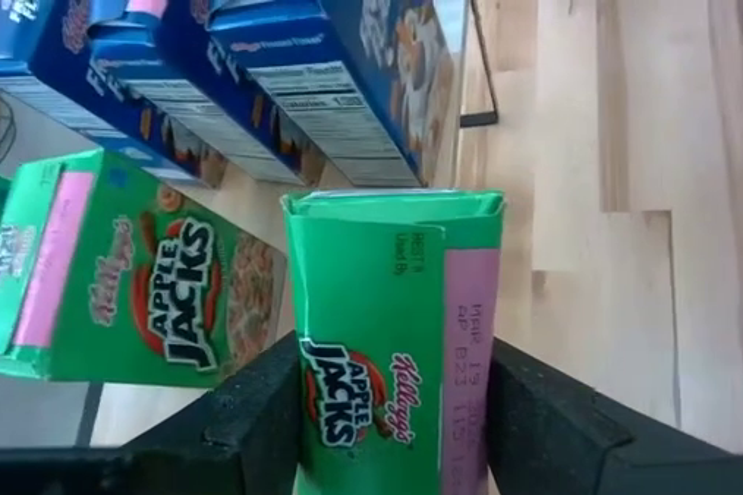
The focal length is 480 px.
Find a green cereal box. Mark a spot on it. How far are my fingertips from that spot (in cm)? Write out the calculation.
Where the fingertips would meet: at (389, 351), depth: about 11.0 cm
Green cereal box: at (131, 292), depth: about 16.0 cm
Forward = object depth - fingertip depth = 16.0 - 11.0 = 5.0 cm
Right of the fingertips: about -8.3 cm
Down from the fingertips: about -1.1 cm
Distance = sqrt(forward^2 + right^2 + down^2) = sqrt(5.0^2 + (-8.3)^2 + (-1.1)^2) = 9.8 cm
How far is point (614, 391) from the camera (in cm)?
30.4
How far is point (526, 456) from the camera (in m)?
0.078
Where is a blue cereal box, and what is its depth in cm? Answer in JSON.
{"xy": [346, 57], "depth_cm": 14.5}
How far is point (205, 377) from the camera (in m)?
0.193
